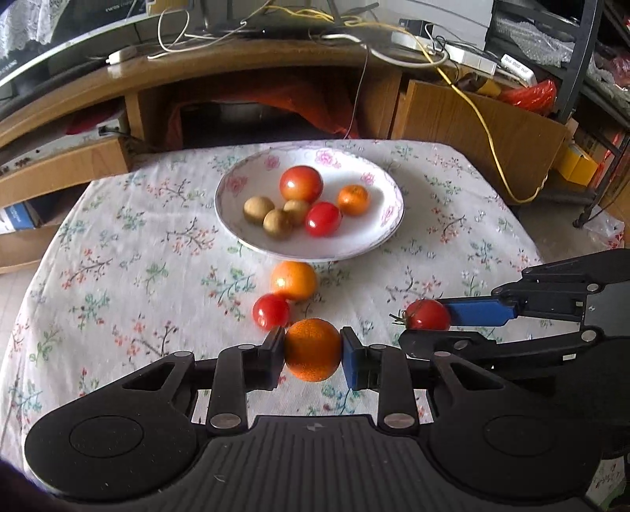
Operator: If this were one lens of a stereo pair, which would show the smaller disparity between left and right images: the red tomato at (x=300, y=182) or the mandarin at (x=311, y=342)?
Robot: the red tomato
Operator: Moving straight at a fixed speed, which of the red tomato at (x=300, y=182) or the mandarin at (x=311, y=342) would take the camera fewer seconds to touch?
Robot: the mandarin
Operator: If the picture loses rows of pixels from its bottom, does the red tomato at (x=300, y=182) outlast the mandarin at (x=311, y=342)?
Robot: yes
